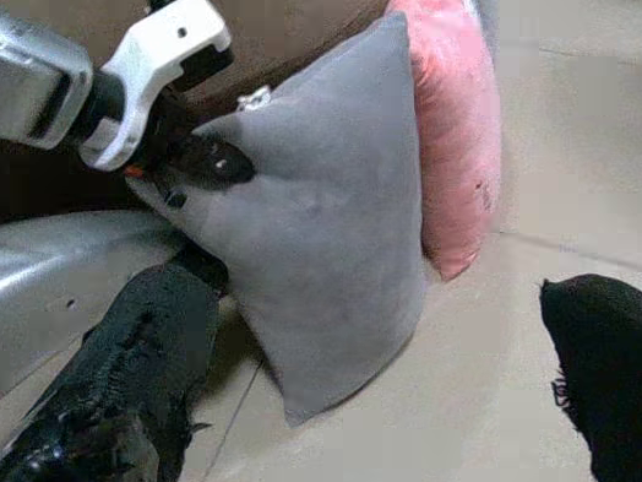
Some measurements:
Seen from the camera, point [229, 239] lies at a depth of 42.4 cm.
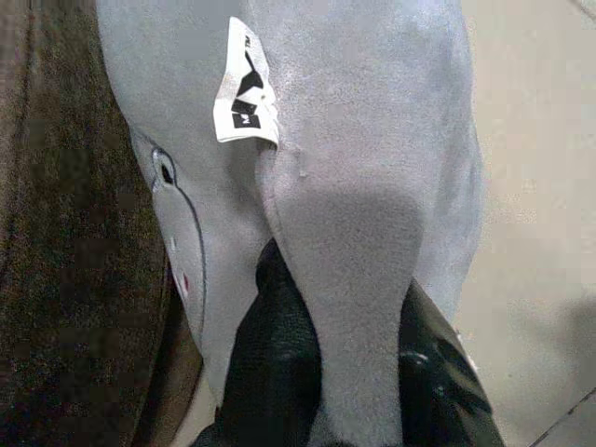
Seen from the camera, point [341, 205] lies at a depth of 6.9 cm.
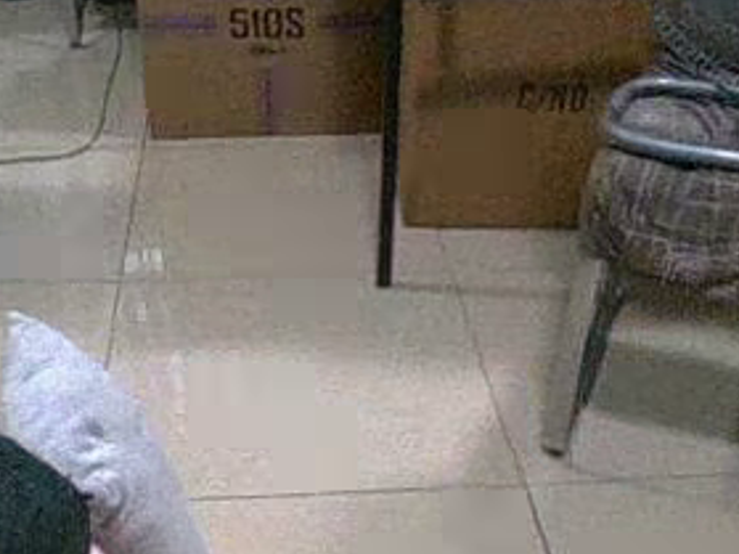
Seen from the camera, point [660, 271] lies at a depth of 113.8 cm.
